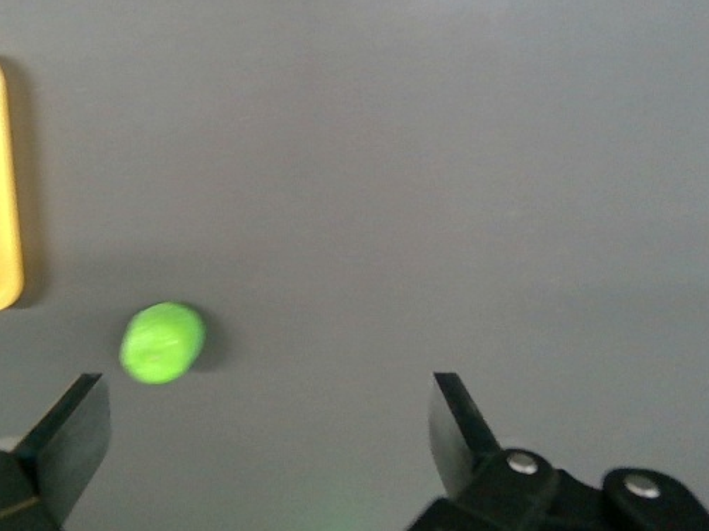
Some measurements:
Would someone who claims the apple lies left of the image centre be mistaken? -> No.
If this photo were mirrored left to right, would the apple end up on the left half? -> No.
